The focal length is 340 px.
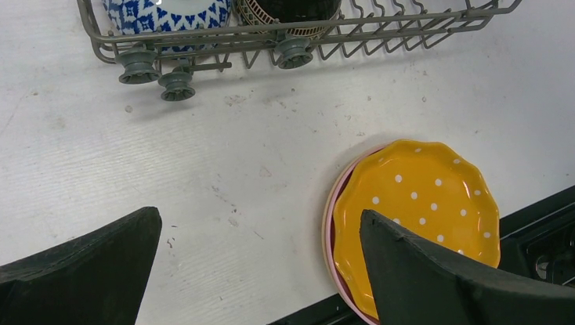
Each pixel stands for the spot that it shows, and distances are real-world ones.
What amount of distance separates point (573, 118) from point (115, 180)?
62.1cm

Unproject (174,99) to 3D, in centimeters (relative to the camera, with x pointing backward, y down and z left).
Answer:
(-30.5, -5.7, 10.3)

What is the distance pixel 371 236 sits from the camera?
132 mm

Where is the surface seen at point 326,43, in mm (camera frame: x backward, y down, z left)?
(-370, -127, -41)

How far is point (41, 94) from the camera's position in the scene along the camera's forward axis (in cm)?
28.6

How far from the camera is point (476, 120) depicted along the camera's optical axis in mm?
453

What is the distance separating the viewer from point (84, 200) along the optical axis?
11.33 inches

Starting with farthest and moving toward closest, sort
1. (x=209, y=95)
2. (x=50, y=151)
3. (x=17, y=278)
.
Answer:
(x=209, y=95), (x=50, y=151), (x=17, y=278)

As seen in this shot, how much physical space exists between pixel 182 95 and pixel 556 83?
1.747 ft

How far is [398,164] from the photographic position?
364 mm

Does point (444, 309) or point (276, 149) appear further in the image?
point (276, 149)

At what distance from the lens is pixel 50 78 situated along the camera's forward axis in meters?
0.29

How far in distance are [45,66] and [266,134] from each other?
8.27 inches

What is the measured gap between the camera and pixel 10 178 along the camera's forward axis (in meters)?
0.27

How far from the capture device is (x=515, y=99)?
18.95 inches

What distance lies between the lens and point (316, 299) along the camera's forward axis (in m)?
0.35

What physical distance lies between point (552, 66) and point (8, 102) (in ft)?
2.21

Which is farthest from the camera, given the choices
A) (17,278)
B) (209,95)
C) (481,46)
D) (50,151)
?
(481,46)

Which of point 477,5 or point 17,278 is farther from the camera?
point 477,5

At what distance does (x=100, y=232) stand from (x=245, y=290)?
24.4 centimetres

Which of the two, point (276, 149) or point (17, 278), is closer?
point (17, 278)

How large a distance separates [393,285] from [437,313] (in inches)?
1.11

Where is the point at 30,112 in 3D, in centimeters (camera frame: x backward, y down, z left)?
(-28.2, -4.4, 22.2)
